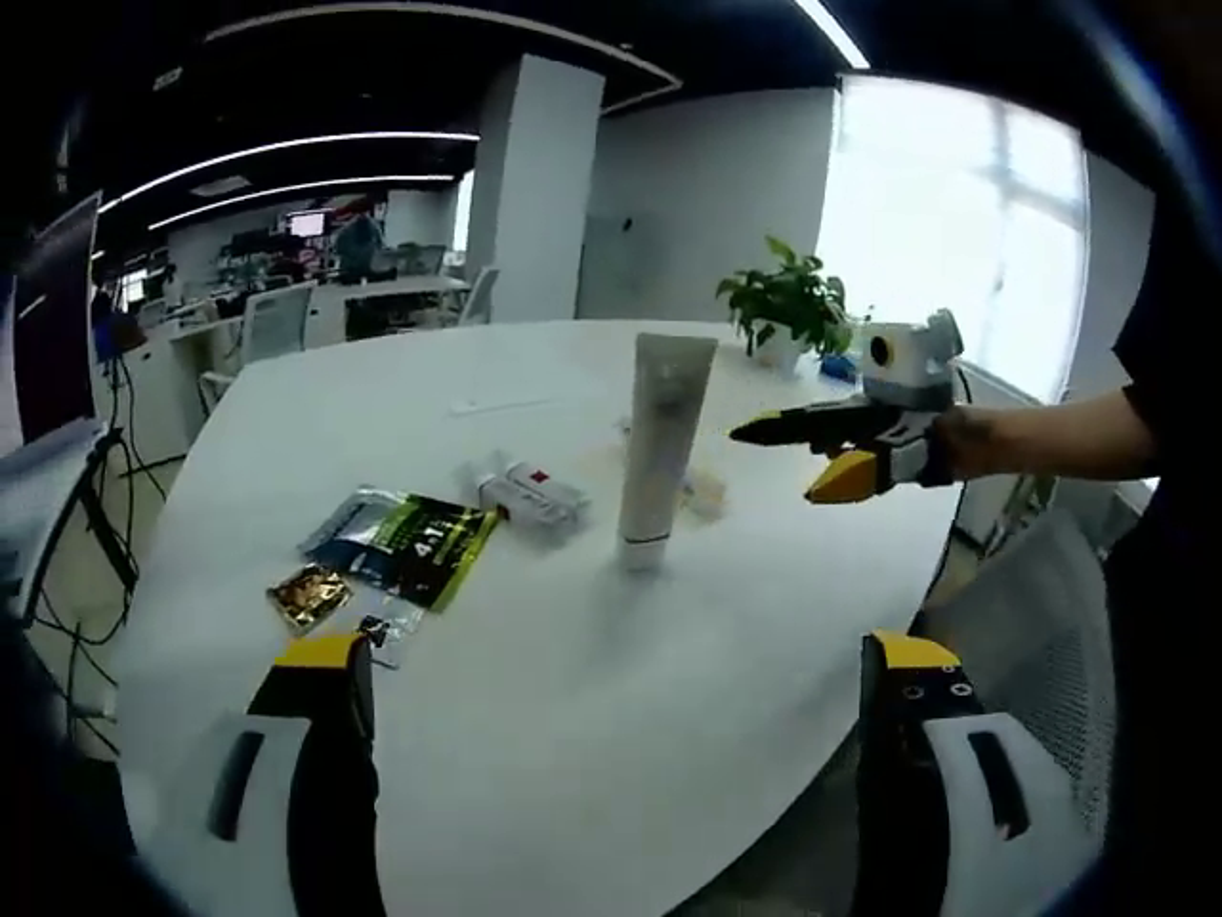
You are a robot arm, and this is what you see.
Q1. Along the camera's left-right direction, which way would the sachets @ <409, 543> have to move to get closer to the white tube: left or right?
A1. Right.

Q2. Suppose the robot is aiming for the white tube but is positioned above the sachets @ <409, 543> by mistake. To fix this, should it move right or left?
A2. Right.

